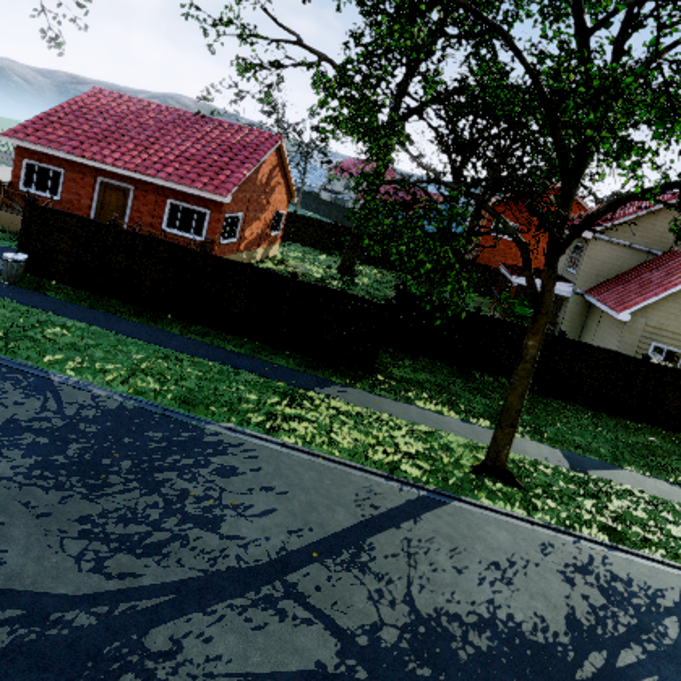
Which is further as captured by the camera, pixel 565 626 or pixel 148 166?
pixel 148 166

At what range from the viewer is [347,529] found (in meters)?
9.84

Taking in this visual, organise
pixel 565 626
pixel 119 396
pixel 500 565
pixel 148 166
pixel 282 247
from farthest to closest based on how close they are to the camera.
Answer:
pixel 282 247
pixel 148 166
pixel 119 396
pixel 500 565
pixel 565 626

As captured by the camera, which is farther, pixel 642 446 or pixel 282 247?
pixel 282 247

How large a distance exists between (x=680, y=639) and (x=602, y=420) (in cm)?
951

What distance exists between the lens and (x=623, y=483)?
1387 cm

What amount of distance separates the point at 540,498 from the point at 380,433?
4020mm

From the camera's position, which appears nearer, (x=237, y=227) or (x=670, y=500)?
(x=670, y=500)

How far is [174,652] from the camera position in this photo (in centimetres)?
701

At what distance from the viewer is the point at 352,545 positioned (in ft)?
31.1

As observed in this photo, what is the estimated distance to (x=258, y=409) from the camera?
13261mm

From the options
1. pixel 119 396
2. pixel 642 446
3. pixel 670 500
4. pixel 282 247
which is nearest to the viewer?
pixel 119 396

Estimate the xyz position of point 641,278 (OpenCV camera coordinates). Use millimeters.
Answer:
(14168, -2952, 23075)

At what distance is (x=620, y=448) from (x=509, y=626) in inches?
378

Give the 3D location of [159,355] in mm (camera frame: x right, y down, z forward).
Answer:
(-4812, 309, 14681)

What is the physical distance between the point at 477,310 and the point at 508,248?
25.5 m

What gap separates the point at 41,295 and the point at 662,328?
2323cm

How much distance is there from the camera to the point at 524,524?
1131 centimetres

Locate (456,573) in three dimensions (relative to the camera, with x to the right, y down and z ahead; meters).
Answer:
(2.04, 3.92, 9.39)

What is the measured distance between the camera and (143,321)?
1665 centimetres

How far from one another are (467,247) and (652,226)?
64.7 feet

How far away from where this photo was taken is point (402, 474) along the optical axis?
39.2ft

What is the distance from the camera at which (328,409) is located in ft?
45.7
